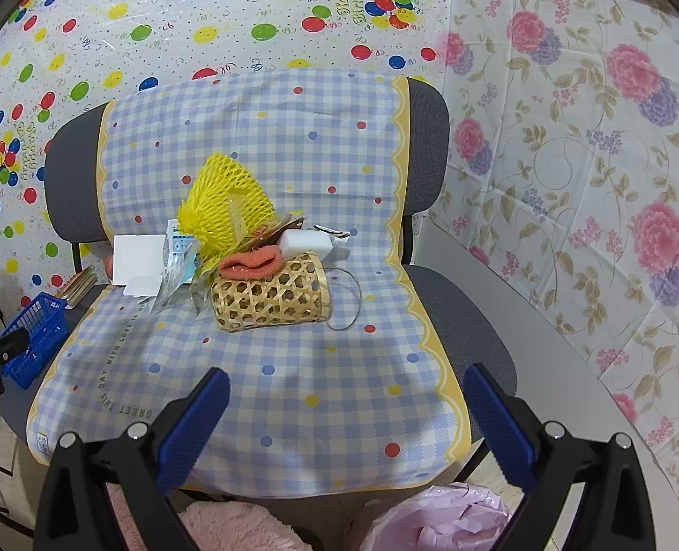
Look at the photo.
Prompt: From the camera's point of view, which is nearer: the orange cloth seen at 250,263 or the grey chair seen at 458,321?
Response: orange cloth

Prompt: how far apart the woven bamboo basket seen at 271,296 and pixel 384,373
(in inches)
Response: 6.2

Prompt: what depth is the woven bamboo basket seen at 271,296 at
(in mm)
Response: 330

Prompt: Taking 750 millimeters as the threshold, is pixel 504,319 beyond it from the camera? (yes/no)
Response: no

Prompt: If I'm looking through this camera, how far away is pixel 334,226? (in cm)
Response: 51.4

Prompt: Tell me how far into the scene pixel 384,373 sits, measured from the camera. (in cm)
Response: 31.4

